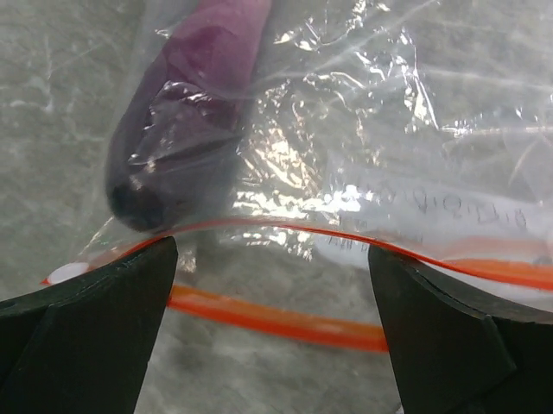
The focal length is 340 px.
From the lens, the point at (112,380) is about 9.7 centimetres away.
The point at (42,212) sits 18.0 centimetres from the camera.
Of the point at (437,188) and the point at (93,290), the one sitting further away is the point at (437,188).
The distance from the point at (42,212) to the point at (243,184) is 10.9 centimetres.
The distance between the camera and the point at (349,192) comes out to 17.6 centimetres.
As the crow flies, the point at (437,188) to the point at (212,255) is 12.1 centimetres.
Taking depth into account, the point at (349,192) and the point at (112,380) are 12.8 centimetres apart.
